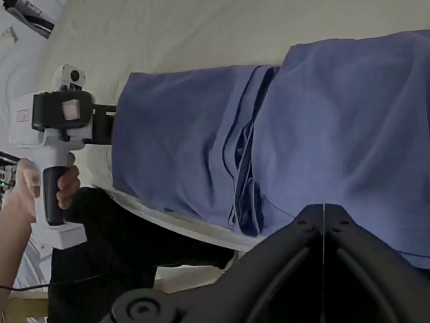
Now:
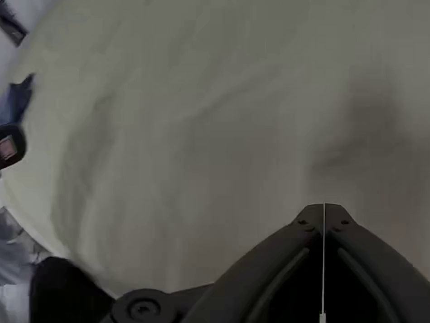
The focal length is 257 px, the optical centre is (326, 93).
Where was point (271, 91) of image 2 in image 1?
[239, 12]
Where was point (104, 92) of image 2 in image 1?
[123, 44]
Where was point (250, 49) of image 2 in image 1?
out of view
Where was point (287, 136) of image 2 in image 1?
[248, 41]
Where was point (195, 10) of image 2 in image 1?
out of view
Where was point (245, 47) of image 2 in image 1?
out of view
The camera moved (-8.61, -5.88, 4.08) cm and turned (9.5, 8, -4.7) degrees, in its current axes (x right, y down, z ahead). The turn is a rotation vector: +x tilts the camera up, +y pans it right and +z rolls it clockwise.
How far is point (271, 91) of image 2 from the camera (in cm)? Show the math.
Same point in image 1: (239, 12)
Lens distortion: too large to triangulate
Depth ≈ 24.9 cm
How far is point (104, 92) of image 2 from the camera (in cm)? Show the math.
Same point in image 1: (123, 44)
Lens distortion: too large to triangulate
Depth ≈ 27.3 cm
